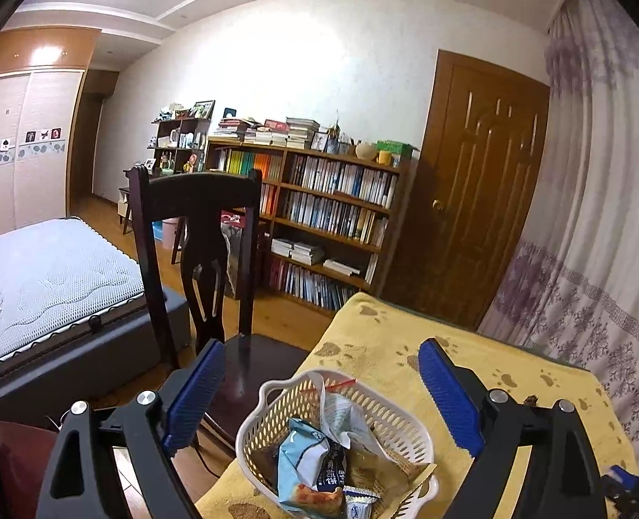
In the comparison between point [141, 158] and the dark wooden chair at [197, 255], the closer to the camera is the dark wooden chair at [197, 255].
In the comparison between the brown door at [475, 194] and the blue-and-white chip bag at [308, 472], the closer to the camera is the blue-and-white chip bag.
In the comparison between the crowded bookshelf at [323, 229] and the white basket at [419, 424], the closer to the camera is the white basket.
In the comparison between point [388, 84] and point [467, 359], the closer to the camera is point [467, 359].
